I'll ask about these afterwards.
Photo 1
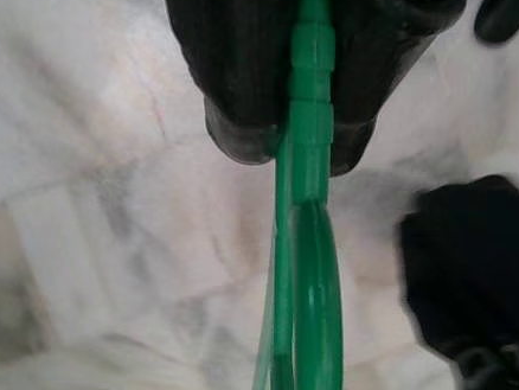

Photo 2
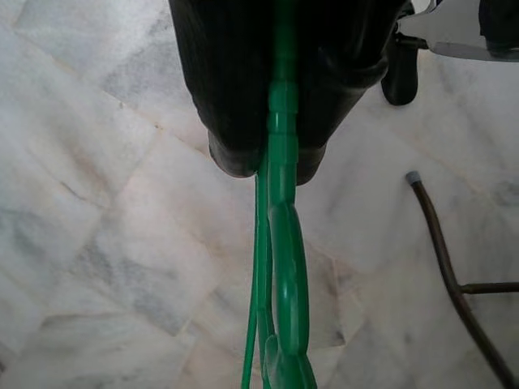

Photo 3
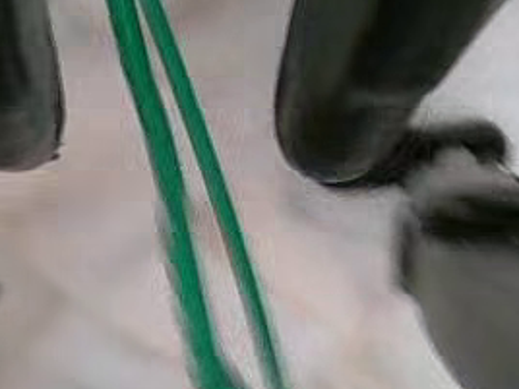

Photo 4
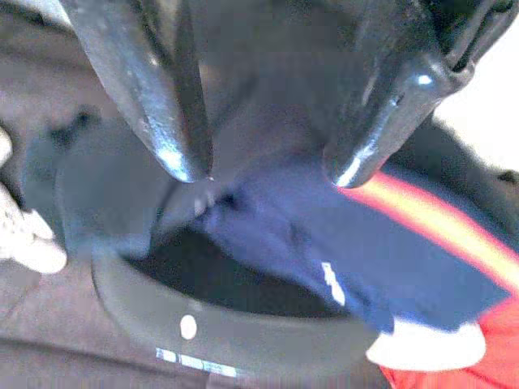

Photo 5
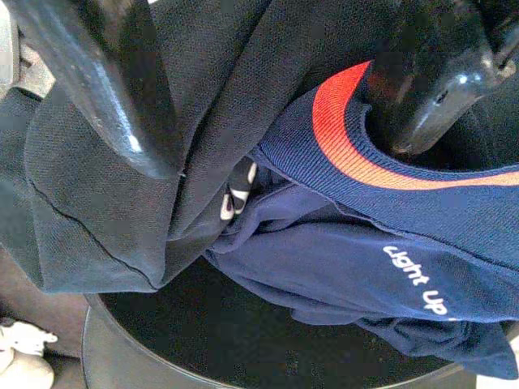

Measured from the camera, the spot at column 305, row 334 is thirty centimetres away.
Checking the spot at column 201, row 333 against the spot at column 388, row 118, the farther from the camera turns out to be the spot at column 201, row 333.
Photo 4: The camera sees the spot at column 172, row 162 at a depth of eight centimetres.
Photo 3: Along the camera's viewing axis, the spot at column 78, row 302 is eighty-six centimetres out.
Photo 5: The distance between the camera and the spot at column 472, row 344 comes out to twenty-one centimetres.
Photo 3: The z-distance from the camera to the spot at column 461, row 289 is thirty-eight centimetres.
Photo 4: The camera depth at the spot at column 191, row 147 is eight centimetres.
